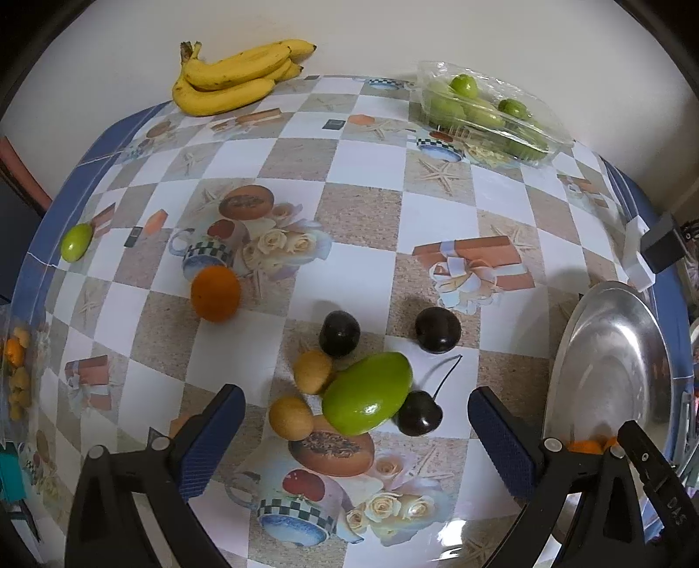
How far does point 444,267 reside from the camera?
18.8cm

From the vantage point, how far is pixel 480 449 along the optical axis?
0.15 m

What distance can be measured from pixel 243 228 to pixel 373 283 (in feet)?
0.38

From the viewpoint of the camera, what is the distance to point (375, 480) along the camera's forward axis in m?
0.14

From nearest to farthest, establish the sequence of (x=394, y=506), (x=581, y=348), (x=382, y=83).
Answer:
(x=394, y=506), (x=581, y=348), (x=382, y=83)

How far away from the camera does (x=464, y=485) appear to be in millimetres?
140

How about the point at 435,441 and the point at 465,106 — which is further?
the point at 465,106

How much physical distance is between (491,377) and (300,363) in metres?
0.13

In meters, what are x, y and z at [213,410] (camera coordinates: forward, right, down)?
(0.082, -0.050, 0.037)

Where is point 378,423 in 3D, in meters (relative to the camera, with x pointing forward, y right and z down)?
(0.135, 0.013, 0.062)

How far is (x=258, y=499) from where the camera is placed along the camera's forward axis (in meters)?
0.13

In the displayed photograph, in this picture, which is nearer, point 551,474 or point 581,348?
point 551,474

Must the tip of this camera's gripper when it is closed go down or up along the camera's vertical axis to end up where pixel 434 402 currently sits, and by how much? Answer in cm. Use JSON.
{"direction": "down", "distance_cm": 2.1}

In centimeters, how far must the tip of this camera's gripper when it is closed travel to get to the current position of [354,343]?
3.0

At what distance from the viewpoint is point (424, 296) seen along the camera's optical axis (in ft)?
0.60

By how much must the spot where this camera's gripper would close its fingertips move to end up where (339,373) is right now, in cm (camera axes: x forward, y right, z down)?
(2.0, -0.8, 0.3)

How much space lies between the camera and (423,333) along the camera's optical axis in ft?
0.52

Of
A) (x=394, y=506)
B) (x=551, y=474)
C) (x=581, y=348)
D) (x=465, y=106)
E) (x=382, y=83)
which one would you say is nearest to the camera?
(x=551, y=474)

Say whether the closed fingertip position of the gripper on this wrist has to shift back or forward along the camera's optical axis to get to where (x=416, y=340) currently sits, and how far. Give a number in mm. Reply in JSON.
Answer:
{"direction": "forward", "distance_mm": 42}

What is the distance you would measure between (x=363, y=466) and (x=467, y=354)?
100mm

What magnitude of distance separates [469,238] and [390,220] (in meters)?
0.07

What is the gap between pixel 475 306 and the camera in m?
0.18

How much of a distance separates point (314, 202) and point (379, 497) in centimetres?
22.3

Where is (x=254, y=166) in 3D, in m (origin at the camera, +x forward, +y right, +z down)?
(0.223, -0.097, -0.137)

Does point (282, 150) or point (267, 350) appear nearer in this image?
point (267, 350)

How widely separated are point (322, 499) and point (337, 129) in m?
0.33

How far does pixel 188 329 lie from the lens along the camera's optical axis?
17.3 centimetres
